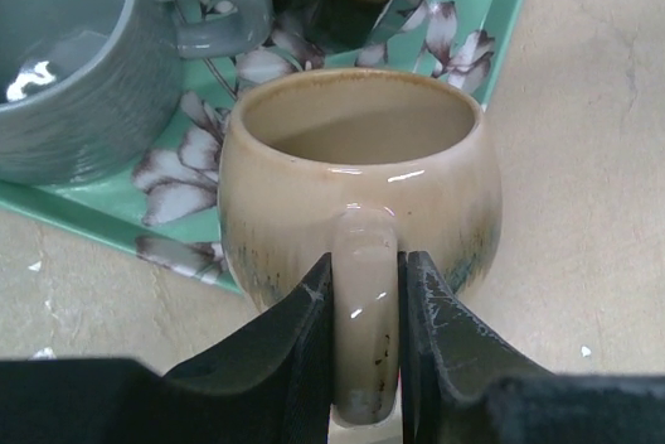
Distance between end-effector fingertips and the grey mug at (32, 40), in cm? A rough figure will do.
19
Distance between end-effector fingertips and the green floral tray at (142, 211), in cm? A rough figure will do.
13
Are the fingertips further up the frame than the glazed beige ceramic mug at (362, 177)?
no
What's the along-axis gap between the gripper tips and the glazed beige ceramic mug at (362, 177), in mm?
17
